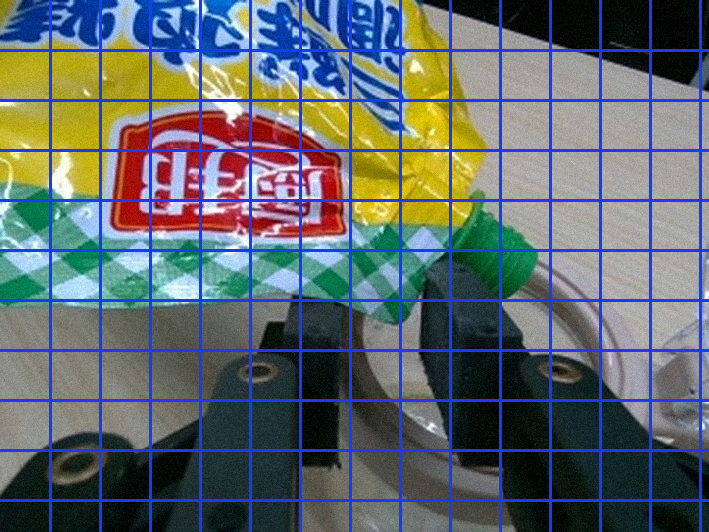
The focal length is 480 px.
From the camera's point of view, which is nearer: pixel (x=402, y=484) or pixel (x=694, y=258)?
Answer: pixel (x=402, y=484)
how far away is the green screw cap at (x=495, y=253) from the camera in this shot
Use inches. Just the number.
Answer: 3.9
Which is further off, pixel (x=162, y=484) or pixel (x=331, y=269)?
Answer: pixel (x=331, y=269)
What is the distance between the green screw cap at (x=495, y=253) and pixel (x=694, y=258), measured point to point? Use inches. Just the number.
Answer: 10.0
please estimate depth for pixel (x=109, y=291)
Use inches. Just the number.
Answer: 2.9
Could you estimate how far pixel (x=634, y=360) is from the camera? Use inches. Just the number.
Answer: 4.7
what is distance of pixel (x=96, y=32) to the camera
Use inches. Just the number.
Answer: 3.3
